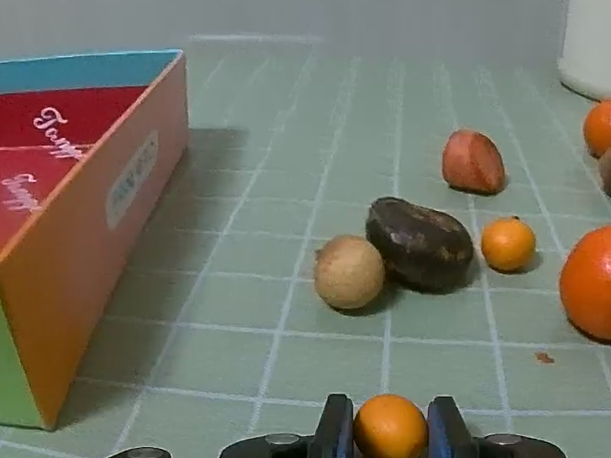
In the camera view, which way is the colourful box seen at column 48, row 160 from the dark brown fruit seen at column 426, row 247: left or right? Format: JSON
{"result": "left"}
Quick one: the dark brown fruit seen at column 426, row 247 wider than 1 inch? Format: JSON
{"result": true}
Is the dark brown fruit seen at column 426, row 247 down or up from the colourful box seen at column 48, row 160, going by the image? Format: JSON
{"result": "down"}
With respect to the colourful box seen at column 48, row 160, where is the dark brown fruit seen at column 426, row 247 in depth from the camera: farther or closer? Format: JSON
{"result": "closer"}
